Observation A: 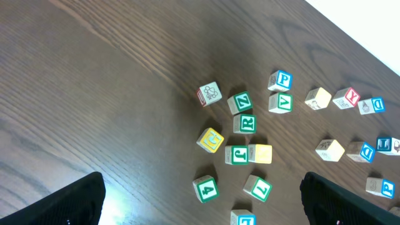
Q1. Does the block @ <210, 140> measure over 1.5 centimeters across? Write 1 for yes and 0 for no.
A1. 1

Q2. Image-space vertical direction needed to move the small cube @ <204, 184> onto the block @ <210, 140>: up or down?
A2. up

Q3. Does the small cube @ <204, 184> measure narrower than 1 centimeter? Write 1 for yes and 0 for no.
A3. 0

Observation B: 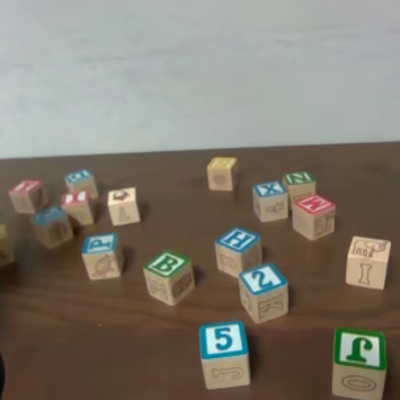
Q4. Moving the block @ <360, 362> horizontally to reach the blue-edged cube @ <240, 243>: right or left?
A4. left

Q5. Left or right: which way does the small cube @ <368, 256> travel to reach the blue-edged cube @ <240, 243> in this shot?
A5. left

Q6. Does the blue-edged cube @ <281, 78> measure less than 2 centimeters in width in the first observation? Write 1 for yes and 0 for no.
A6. 0

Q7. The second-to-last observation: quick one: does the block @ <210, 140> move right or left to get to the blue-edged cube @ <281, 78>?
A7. right

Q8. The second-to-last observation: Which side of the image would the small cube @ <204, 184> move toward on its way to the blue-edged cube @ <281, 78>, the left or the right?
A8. right

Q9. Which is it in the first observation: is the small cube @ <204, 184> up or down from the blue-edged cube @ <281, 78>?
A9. down

